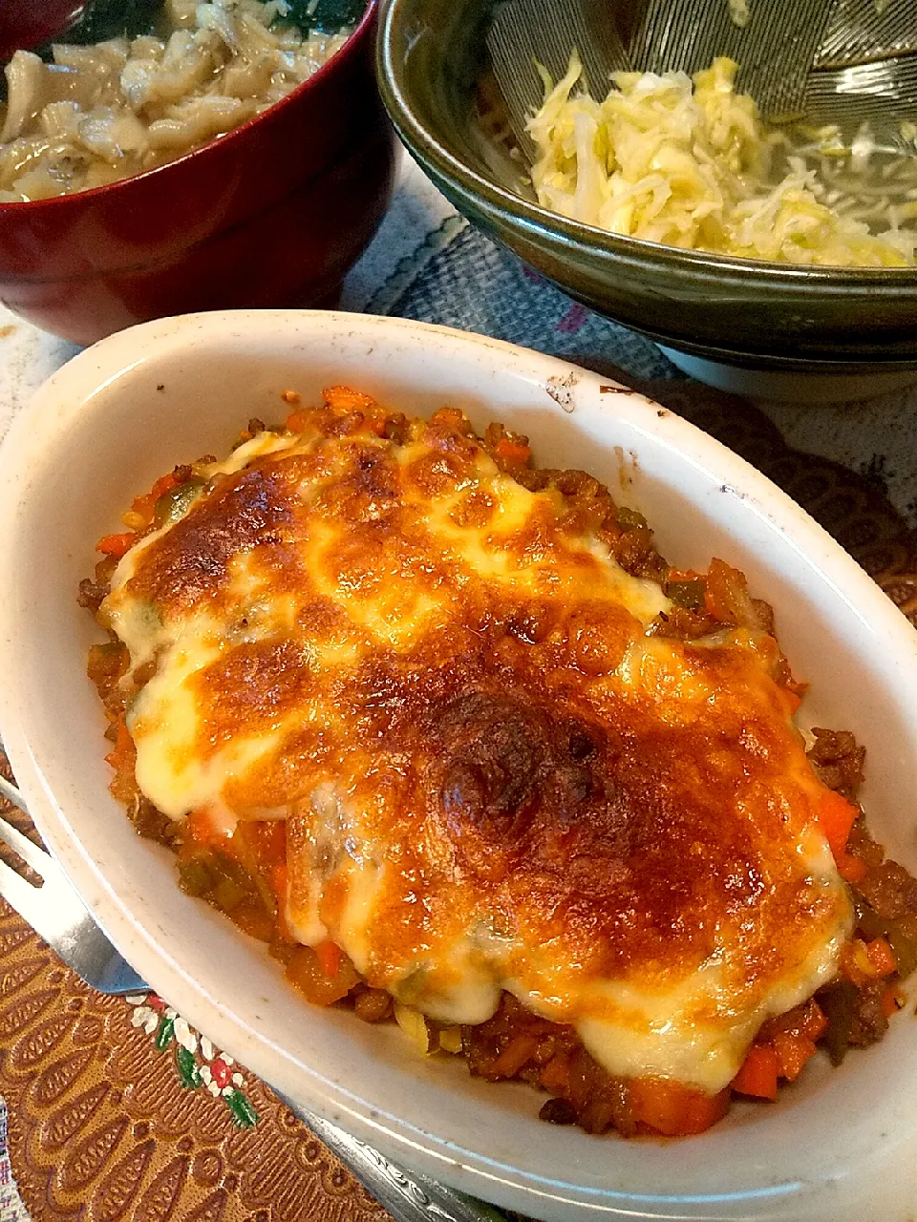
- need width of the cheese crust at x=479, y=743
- ~3.4 inches
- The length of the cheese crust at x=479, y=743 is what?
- ~5.6 inches
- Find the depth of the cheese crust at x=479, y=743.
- ~10.0 inches
